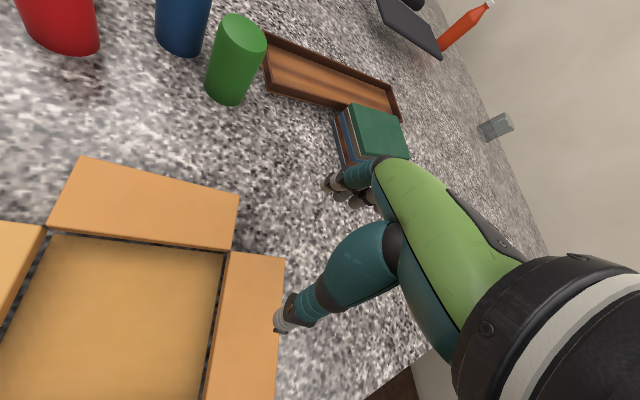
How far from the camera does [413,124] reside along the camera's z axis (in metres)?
0.616

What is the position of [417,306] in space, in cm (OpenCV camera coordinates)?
(3.2, 3.5, 7.7)

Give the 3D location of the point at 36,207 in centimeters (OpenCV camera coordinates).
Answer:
(-22.4, 0.6, 18.8)

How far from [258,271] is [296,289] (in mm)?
68

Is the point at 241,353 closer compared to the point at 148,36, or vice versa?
the point at 241,353

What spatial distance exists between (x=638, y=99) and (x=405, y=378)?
6.157 ft

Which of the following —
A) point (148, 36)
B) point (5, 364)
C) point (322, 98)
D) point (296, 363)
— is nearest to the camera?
point (5, 364)

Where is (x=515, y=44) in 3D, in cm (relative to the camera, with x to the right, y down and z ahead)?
(97.8, -77.8, 119.1)

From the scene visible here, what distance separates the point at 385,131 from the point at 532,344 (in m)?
0.396

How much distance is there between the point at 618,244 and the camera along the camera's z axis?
946mm

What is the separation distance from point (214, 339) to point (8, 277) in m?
0.140

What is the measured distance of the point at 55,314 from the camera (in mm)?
172

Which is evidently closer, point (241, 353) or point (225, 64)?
point (241, 353)

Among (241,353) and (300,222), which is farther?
(300,222)

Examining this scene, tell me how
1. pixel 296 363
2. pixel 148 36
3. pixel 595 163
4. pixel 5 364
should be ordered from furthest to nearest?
pixel 595 163 > pixel 148 36 > pixel 296 363 > pixel 5 364

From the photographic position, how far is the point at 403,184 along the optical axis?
0.352 ft

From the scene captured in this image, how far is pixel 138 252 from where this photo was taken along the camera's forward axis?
211 millimetres

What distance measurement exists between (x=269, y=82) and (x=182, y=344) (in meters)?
0.331

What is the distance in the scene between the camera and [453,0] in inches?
55.90

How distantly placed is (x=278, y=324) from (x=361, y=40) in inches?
26.50

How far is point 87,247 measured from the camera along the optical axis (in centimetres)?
19.3

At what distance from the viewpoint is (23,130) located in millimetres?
198

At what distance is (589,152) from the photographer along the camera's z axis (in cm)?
100.2
